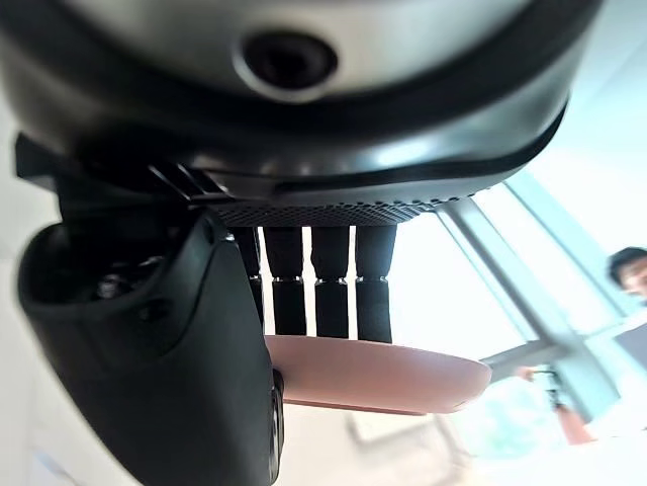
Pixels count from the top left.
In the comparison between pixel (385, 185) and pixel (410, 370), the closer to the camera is pixel (385, 185).
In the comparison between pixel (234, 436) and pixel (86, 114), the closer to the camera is pixel (86, 114).
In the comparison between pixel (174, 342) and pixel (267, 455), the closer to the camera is pixel (174, 342).
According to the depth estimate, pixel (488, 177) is 64 mm from the camera.
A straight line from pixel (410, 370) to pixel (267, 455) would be 61 mm long.
